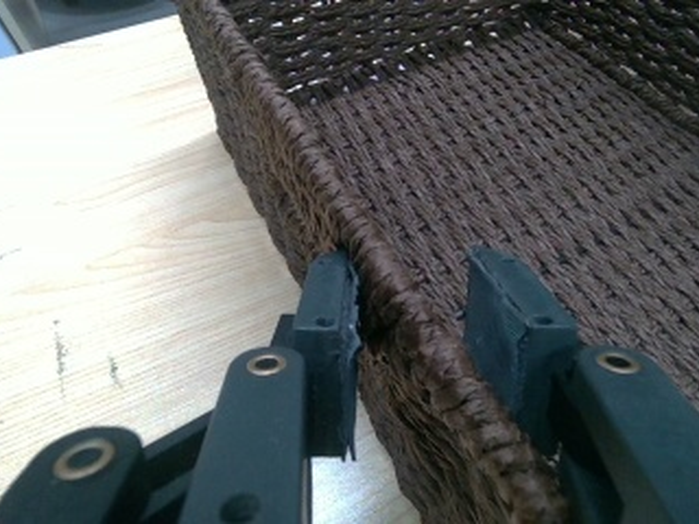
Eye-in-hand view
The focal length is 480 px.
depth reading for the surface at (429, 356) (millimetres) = 79
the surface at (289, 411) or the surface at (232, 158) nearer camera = surface at (289, 411)
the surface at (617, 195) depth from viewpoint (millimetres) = 246
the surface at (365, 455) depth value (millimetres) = 181
